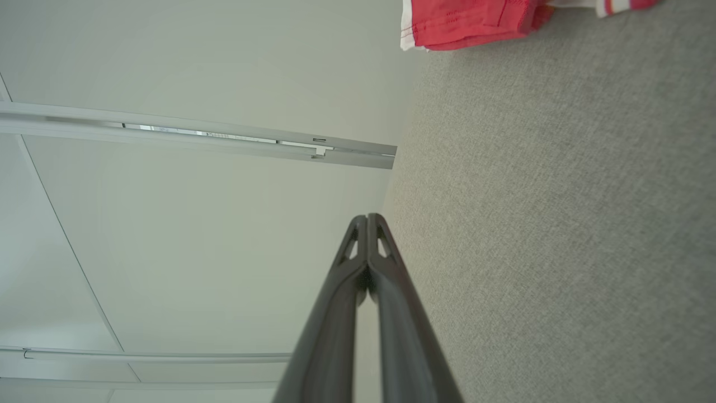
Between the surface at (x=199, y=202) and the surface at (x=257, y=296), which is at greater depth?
surface at (x=257, y=296)

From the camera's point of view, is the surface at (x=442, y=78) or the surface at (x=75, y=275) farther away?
surface at (x=75, y=275)

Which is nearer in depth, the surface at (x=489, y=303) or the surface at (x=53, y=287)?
surface at (x=489, y=303)

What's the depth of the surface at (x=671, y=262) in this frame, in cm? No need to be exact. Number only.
10

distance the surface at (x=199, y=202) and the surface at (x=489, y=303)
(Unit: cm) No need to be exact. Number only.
82

